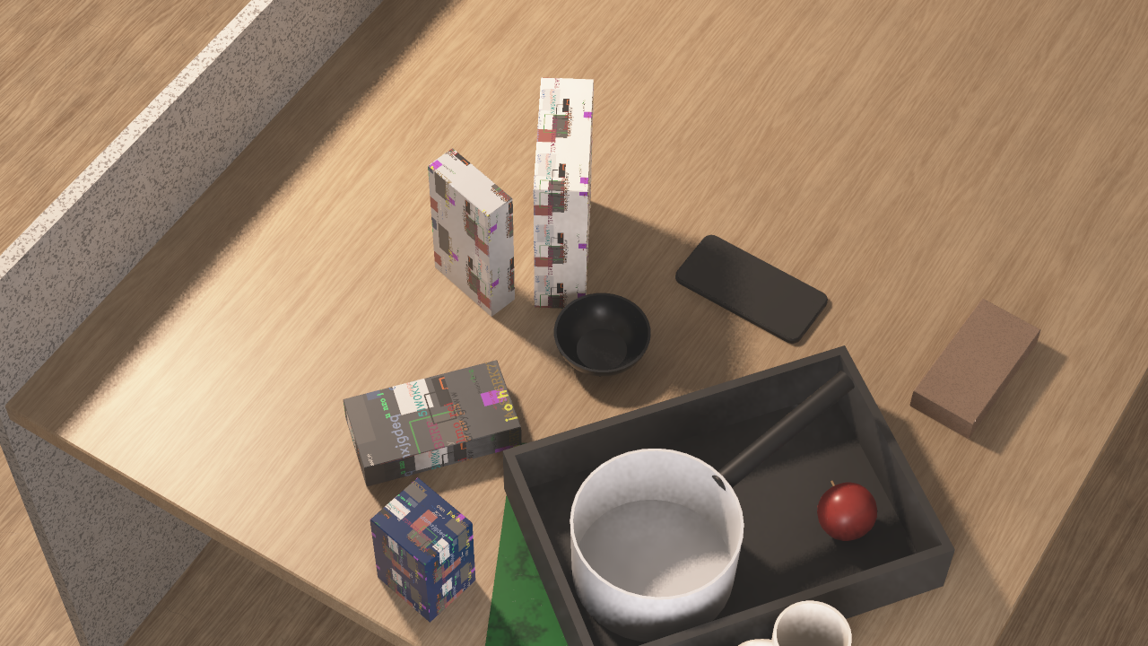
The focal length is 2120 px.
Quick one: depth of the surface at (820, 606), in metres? 2.02 m
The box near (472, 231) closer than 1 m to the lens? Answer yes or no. no
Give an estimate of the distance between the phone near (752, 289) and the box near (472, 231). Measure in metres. 0.33 m
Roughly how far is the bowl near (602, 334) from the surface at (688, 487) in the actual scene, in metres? 0.24 m
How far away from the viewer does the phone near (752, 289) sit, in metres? 2.35 m
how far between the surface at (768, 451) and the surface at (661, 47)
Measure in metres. 0.65 m
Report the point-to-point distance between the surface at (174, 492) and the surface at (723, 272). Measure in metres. 0.65 m
